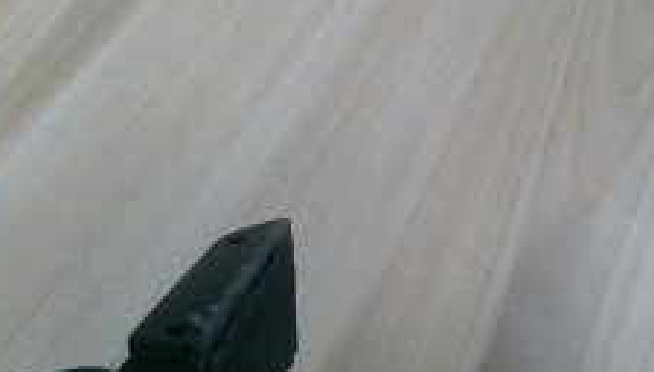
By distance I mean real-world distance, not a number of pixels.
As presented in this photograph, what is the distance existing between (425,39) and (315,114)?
0.04 meters

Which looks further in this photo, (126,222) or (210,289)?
(126,222)

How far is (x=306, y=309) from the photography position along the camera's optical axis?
5.14 inches

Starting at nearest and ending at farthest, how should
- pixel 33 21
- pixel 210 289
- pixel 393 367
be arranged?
1. pixel 210 289
2. pixel 393 367
3. pixel 33 21

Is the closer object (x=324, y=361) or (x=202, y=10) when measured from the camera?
(x=324, y=361)

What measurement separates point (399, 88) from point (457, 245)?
0.143 feet

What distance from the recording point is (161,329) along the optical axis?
0.229ft

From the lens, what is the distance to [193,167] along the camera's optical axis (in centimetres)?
14.6

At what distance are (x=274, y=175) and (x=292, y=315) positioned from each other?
5.5 centimetres

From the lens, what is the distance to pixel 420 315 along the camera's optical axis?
13.0 centimetres

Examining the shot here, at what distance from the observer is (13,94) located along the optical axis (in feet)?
0.50

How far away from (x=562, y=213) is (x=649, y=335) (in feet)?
0.11

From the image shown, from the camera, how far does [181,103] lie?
154 mm

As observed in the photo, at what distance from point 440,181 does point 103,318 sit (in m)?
0.07

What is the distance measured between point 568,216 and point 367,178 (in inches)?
1.88

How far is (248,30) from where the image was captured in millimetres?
164

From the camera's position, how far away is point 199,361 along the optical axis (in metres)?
0.07

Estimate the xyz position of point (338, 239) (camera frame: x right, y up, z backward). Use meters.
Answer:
(0.003, -0.012, -0.138)

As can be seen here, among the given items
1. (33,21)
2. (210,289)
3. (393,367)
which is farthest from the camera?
(33,21)

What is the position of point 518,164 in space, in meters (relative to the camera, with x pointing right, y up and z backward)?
(0.046, 0.005, -0.147)

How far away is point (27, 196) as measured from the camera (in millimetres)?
142

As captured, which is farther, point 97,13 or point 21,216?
point 97,13

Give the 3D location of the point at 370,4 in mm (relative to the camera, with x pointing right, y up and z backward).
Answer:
(12, 48, -169)
